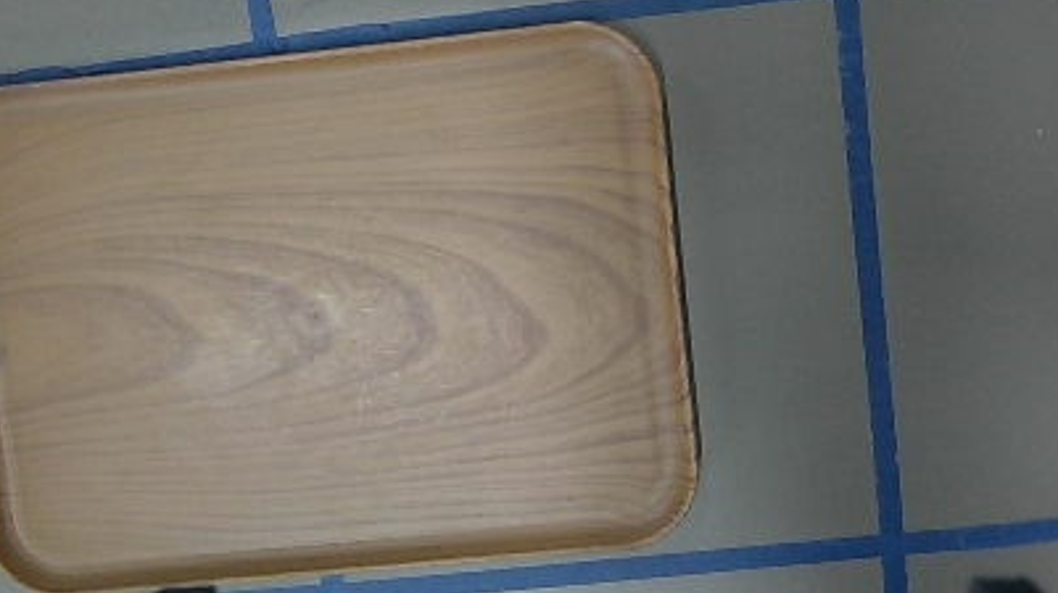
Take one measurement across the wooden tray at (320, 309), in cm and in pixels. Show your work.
Actual size: about 22.4 cm
Edges: (289, 56), (346, 566)
Size in the image = sqrt((346 - 289)^2 + (566 - 56)^2) = 513 px
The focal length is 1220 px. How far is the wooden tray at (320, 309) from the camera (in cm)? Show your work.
Distance = focal length * actual size / size in the image = 1220 * 22.4 / 513 = 53.3 cm
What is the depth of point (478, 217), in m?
0.519
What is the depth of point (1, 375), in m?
0.535
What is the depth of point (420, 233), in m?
0.521
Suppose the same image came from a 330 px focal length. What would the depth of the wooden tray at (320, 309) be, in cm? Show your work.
Distance = focal length * actual size / size in the image = 330 * 22.4 / 513 = 14.4 cm
